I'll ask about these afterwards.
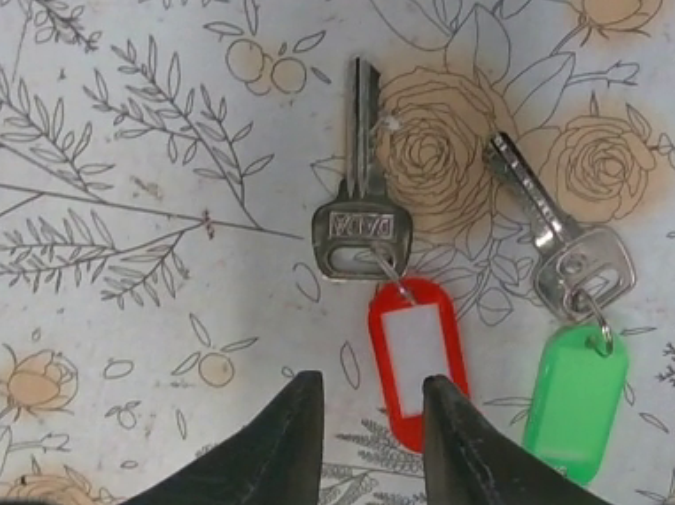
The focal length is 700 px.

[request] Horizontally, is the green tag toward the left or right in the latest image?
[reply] Right.
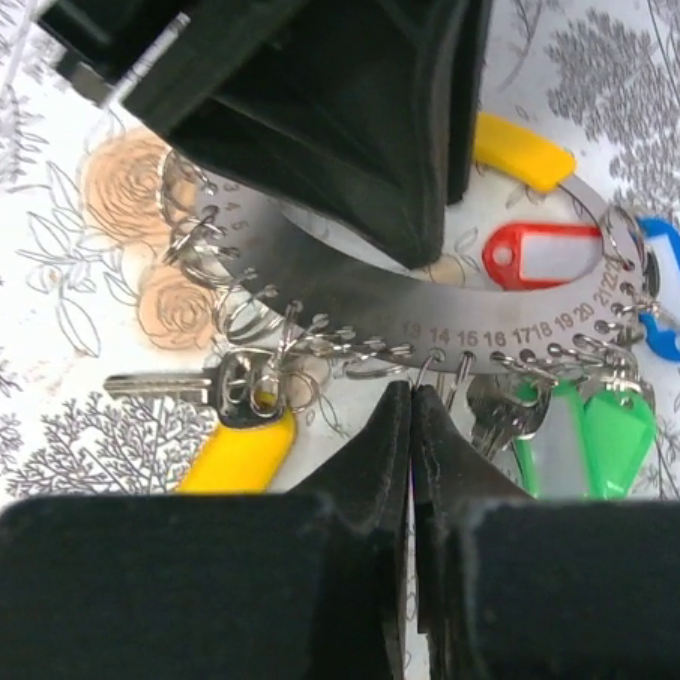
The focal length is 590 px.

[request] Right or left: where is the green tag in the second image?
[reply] Right.
